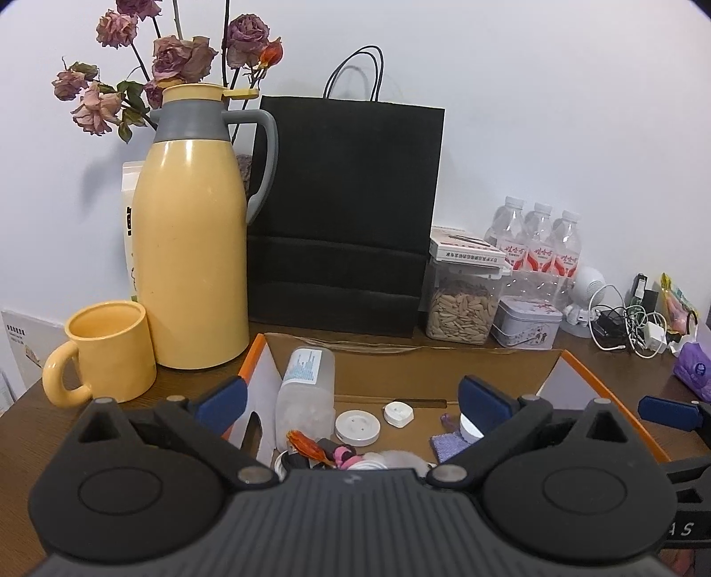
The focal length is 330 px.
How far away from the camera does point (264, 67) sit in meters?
0.27

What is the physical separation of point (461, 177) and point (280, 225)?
31.1cm

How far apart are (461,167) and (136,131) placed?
0.61m

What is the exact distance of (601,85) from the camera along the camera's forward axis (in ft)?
1.40

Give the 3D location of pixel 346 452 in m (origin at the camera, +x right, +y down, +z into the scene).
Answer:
(-0.005, 0.104, 0.206)

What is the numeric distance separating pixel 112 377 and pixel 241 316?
0.17 meters

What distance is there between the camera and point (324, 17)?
41.5cm

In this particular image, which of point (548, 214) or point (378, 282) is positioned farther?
point (548, 214)

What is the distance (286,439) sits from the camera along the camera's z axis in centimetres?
23.4

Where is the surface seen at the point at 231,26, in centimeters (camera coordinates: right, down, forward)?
(-14.3, -31.8, 27.4)

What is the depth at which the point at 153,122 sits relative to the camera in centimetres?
29.1

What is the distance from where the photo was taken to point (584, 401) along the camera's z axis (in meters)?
0.27

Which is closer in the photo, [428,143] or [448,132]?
[428,143]

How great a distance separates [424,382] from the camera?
0.32 metres

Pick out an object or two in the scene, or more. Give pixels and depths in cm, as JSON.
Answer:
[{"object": "yellow mug", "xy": [107, 351], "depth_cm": 24.4}, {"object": "cardboard box", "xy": [400, 369], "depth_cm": 31.7}]

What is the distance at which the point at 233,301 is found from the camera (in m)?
0.36

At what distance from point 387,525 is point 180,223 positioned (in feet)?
1.04

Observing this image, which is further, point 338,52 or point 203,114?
point 338,52
